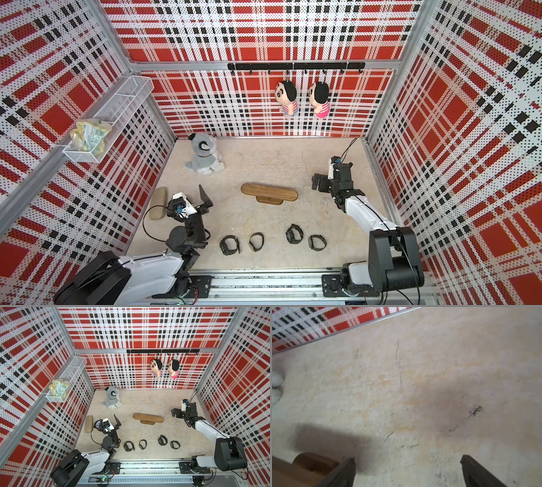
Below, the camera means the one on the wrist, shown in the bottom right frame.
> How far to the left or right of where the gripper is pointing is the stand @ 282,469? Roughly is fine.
left: 0.19 m
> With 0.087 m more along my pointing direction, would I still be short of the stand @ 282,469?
nope
